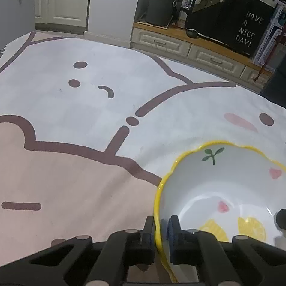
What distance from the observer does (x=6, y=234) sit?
5.69 inches

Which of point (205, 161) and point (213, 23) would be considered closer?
point (205, 161)

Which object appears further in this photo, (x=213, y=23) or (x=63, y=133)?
(x=213, y=23)

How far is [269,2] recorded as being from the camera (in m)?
1.25

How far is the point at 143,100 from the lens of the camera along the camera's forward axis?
267mm

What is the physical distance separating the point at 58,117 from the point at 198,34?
1.78m

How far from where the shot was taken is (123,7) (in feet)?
5.23

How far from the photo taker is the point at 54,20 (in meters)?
1.86

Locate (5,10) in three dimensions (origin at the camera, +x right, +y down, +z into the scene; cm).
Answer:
(-46.2, -45.5, 54.5)

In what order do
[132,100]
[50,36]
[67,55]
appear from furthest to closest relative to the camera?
[50,36] → [67,55] → [132,100]

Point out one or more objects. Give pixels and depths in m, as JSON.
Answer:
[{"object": "white bowl", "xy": [233, 190], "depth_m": 0.191}]

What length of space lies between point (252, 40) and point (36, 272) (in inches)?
76.18

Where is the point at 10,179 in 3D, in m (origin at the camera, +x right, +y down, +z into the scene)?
(-0.120, 0.029, 0.175)

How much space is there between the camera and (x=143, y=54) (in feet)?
1.11

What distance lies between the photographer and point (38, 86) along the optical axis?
0.26 meters

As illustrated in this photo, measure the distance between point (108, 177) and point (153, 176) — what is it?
41 mm

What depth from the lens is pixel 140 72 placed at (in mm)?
305

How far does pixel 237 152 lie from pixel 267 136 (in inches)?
4.64
